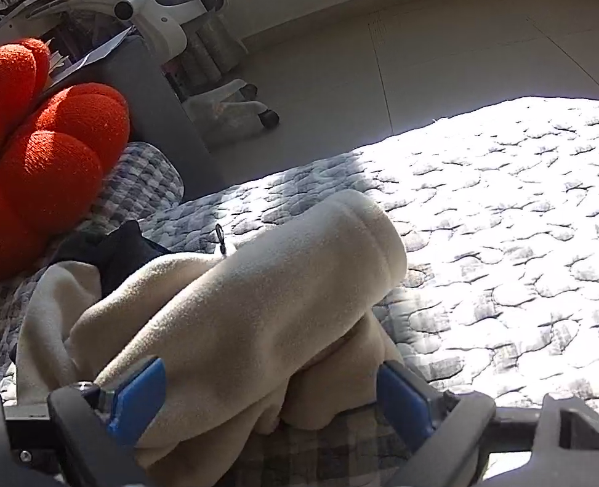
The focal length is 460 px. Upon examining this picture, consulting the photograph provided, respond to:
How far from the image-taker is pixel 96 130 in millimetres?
538

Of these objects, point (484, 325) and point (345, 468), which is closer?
point (345, 468)

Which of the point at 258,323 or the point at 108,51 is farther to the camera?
the point at 108,51

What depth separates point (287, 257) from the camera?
0.553 feet

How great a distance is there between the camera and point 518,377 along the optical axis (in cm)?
20.0

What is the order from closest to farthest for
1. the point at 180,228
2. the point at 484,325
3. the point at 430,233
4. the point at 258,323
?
the point at 258,323
the point at 484,325
the point at 430,233
the point at 180,228

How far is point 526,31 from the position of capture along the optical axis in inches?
51.83

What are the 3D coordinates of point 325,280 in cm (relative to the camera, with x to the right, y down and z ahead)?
(1.0, 1.4, 17.0)

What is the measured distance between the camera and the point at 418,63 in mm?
1407

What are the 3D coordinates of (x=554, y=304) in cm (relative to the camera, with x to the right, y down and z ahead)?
(13.8, 3.2, 21.9)

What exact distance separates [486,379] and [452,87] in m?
1.189

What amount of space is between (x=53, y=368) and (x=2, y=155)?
1.649 ft

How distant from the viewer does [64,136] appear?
1.668ft

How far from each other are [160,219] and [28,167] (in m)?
0.192

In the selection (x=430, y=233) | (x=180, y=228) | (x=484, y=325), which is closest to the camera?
(x=484, y=325)

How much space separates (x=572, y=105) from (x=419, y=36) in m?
1.411

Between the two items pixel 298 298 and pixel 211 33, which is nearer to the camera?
pixel 298 298

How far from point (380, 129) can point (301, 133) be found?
254 millimetres

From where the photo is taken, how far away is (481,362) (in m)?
0.215

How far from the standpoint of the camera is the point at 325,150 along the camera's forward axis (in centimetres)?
122.3

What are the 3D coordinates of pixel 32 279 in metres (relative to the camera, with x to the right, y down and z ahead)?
(-0.299, 0.040, 0.451)

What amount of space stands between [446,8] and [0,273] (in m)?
1.876

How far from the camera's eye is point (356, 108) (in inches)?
52.11
